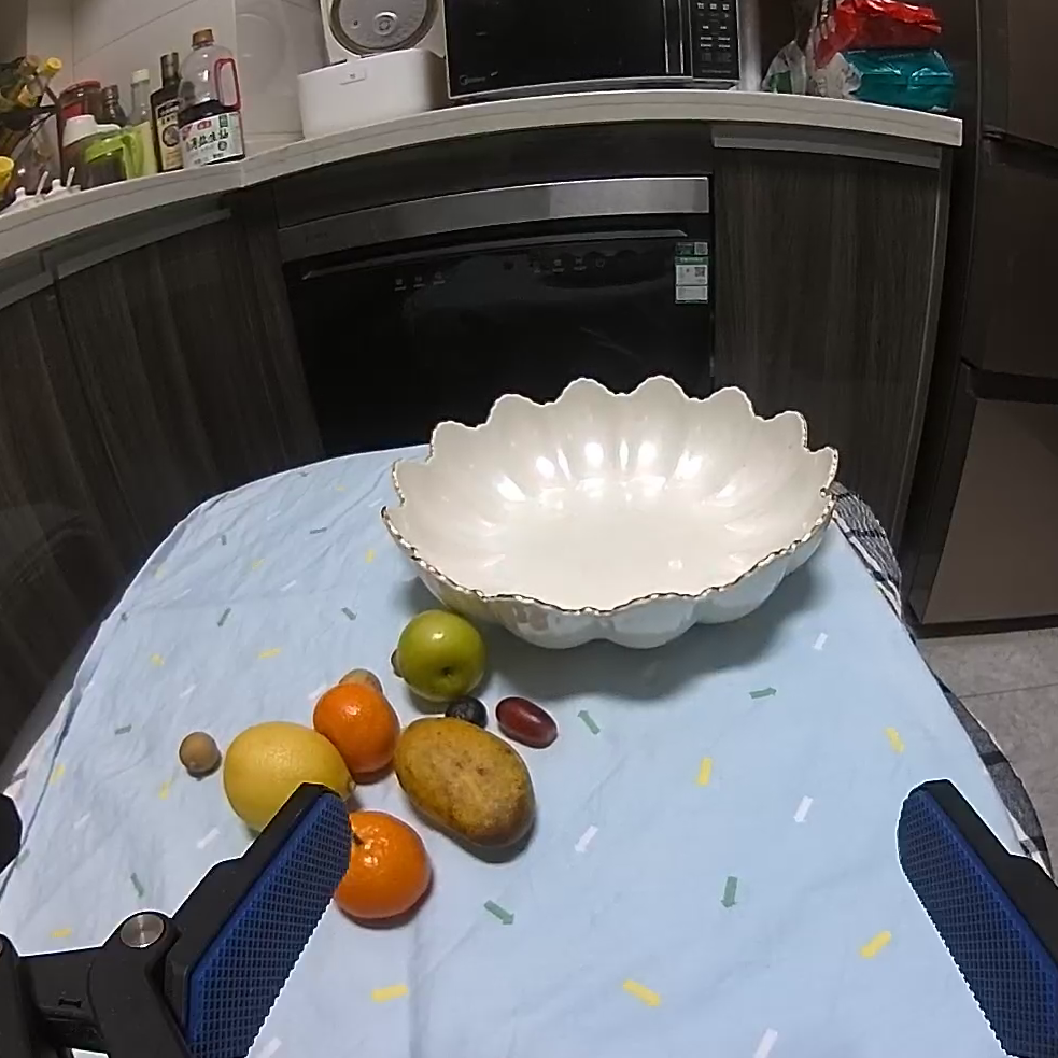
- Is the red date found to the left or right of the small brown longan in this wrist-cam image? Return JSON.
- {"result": "right"}
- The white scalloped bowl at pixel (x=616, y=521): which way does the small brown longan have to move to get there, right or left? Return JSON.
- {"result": "right"}
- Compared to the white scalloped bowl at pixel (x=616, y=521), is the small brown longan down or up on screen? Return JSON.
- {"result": "down"}
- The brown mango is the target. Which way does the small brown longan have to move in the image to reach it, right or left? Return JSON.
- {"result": "right"}
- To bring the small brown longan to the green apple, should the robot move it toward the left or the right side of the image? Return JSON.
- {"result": "right"}
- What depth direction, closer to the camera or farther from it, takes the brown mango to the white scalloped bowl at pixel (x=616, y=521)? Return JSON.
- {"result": "farther"}
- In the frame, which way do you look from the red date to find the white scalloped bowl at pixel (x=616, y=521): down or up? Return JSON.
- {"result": "up"}
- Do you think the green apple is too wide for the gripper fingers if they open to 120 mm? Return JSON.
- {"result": false}
